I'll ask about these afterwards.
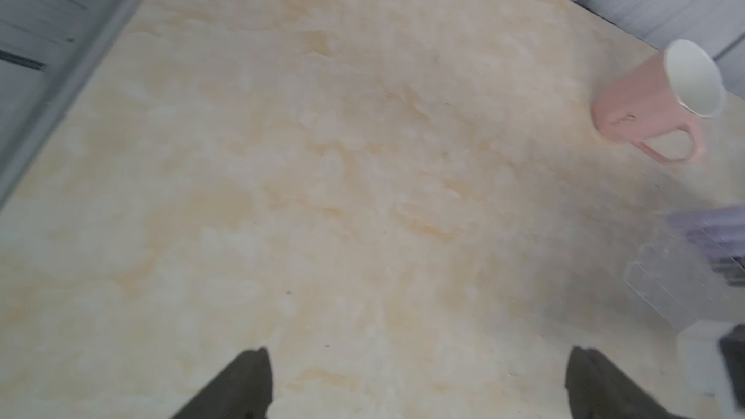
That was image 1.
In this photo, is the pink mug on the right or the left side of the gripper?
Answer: right
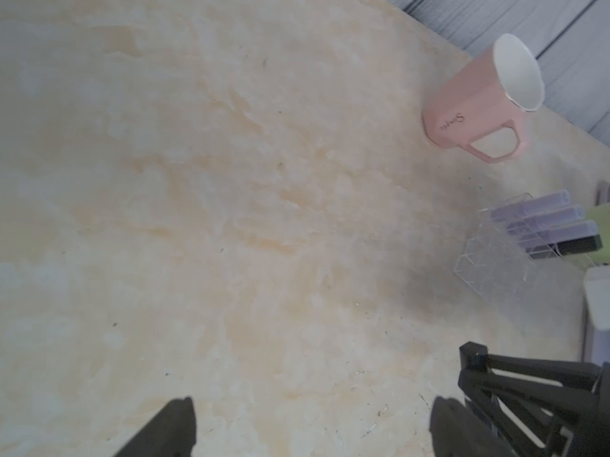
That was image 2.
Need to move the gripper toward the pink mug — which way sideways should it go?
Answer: right
